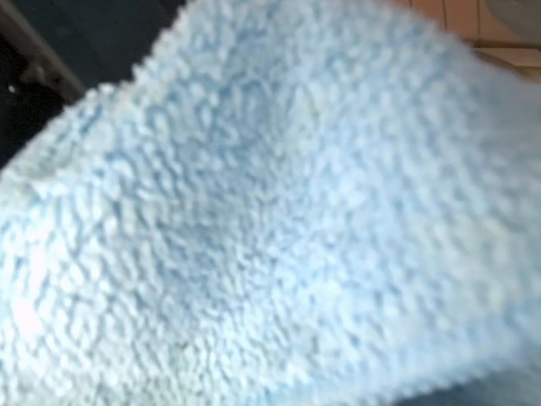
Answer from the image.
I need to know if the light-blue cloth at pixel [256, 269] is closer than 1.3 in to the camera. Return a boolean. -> false
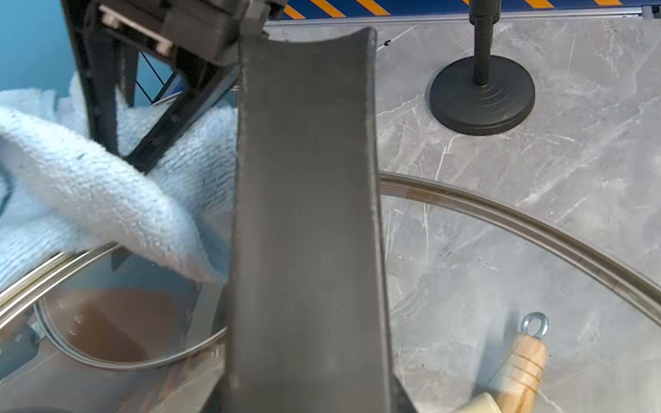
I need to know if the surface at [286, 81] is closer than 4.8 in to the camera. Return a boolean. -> true
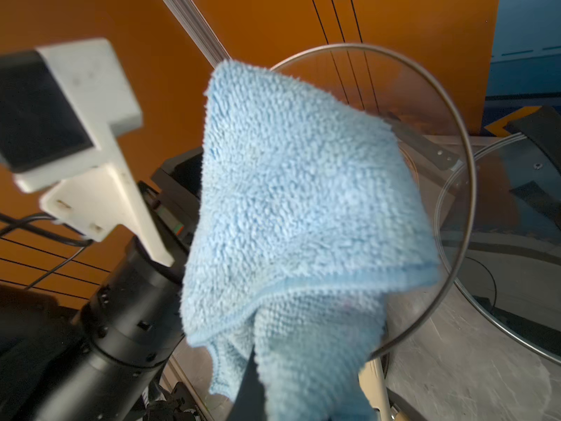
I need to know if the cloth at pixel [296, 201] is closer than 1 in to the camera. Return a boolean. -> false
